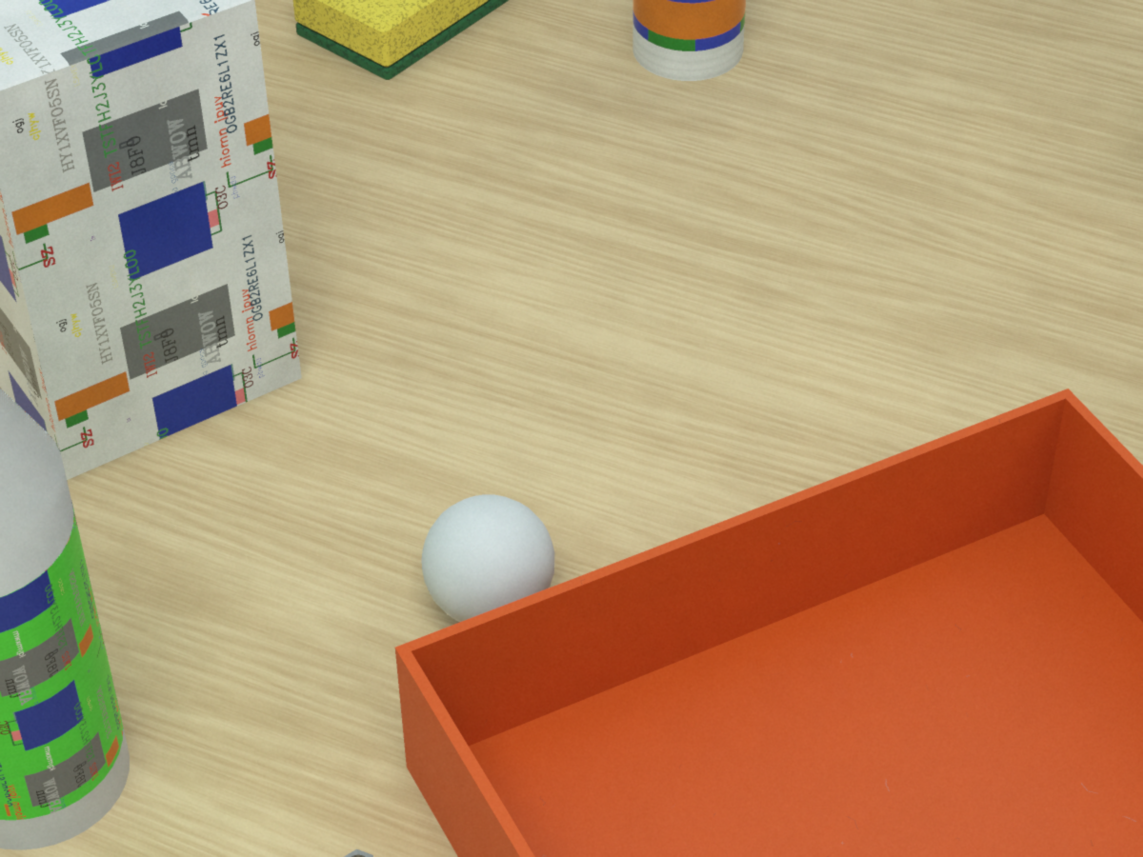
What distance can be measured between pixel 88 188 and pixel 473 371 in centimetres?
17.1

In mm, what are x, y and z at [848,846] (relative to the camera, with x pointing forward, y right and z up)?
(704, 83, -125)

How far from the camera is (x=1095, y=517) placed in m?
0.771

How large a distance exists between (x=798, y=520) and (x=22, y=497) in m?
0.244

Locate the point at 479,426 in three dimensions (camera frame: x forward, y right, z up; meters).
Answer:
(0.840, -0.033, 0.001)

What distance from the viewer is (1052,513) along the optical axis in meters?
0.796

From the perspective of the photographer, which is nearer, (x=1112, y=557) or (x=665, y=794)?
(x=665, y=794)

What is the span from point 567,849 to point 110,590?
0.613 ft

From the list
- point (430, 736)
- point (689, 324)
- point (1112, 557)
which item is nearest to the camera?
point (430, 736)

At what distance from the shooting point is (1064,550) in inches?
31.07

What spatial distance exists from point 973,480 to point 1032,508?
38 millimetres

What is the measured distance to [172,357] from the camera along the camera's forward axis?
0.815 m

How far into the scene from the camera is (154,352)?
809 mm

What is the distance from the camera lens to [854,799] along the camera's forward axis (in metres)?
0.716

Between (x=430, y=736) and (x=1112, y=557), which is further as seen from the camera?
(x=1112, y=557)

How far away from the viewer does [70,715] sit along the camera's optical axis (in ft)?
2.234

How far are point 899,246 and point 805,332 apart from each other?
0.064m

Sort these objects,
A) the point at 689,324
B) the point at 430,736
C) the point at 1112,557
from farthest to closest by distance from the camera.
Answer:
the point at 689,324 > the point at 1112,557 > the point at 430,736

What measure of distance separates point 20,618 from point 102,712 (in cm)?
6.3

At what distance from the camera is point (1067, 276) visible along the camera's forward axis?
0.895 metres

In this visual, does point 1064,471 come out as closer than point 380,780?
No

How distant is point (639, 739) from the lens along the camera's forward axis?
2.408ft

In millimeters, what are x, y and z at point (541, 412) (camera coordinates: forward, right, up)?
(844, -11, 6)
